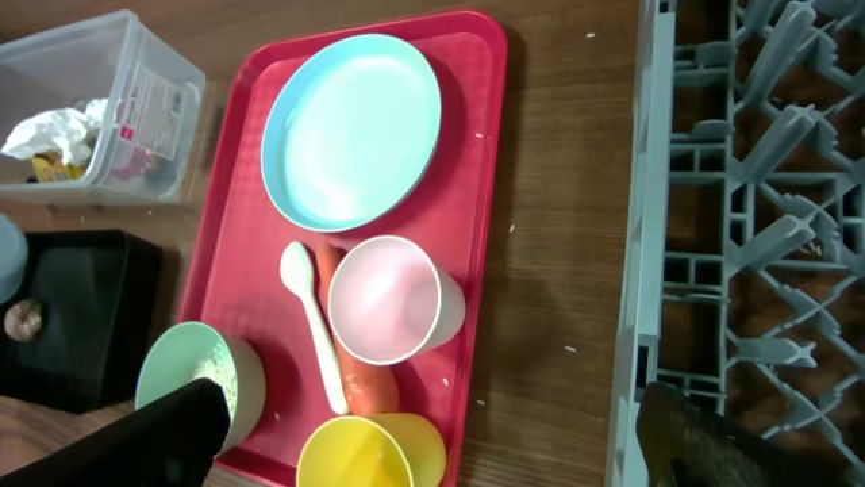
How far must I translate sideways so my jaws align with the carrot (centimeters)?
About 4.1cm to the left.

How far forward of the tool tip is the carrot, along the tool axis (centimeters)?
16.3cm more.

